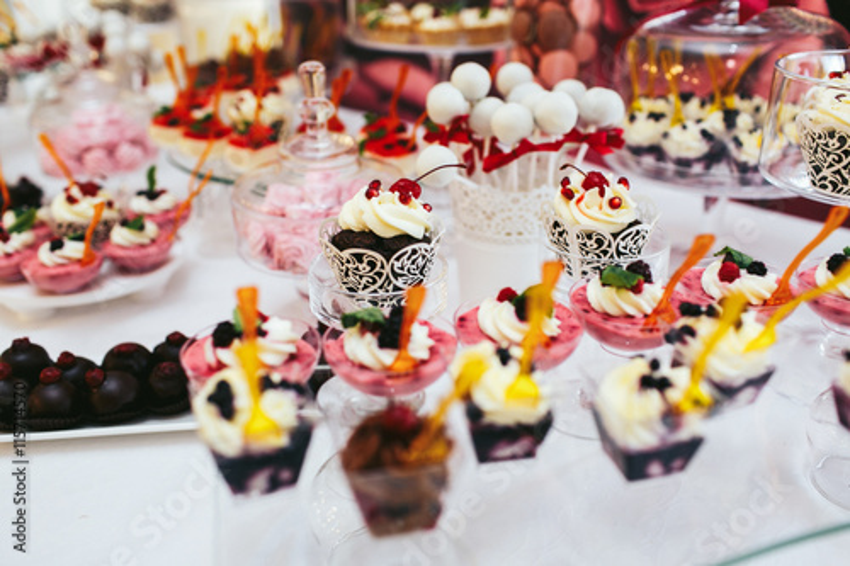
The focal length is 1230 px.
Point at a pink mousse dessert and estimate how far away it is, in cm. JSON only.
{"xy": [274, 350], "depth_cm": 63.0}
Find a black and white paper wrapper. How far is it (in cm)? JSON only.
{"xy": [378, 266], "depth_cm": 70.9}
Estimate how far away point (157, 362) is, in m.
0.767
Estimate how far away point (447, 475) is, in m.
0.569
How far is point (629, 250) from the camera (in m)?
0.737
